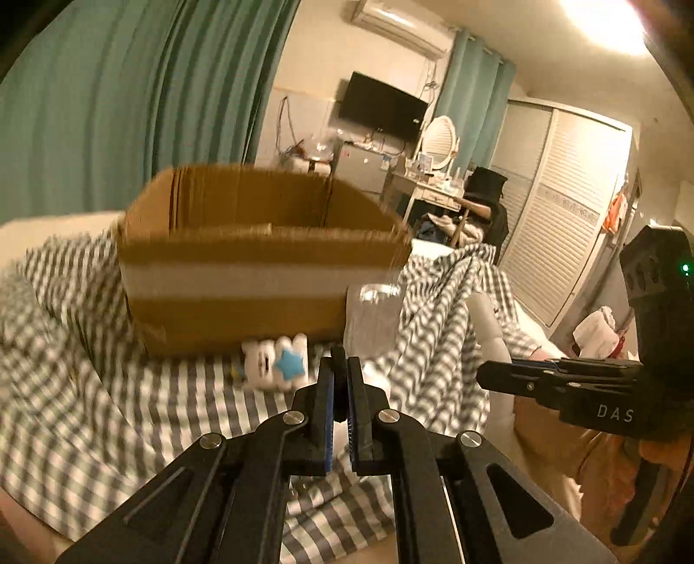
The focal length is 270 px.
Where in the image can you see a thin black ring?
[339, 369]

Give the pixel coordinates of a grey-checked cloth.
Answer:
(87, 412)

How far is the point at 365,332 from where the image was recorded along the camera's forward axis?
0.28 metres

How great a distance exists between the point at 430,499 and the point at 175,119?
7.511 feet

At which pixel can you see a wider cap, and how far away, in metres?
(486, 321), 0.160 metres

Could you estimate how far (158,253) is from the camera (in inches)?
6.18

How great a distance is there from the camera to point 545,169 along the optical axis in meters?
1.63

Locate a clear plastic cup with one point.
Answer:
[373,313]

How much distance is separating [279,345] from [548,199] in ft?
8.30

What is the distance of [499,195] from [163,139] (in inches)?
112.65

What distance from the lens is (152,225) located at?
24.1 centimetres

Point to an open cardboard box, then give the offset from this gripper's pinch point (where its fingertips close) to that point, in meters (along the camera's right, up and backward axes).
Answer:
(243, 300), offset (-0.077, 0.032, -0.082)

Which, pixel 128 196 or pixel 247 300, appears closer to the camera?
pixel 247 300

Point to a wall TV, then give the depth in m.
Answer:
(382, 106), 1.719 m

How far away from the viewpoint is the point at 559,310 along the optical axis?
5.275 ft

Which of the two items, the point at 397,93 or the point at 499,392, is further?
the point at 397,93

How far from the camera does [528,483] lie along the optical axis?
0.140 feet

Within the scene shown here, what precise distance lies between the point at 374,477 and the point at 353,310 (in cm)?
15.9

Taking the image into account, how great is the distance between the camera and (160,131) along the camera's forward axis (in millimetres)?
1384

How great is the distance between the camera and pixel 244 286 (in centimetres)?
20.5

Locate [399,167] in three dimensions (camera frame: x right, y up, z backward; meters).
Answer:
(0.523, 1.073, -1.988)

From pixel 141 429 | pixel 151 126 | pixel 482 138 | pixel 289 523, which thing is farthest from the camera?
pixel 482 138

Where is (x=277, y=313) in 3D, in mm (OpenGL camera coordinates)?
(-53, -14, -236)
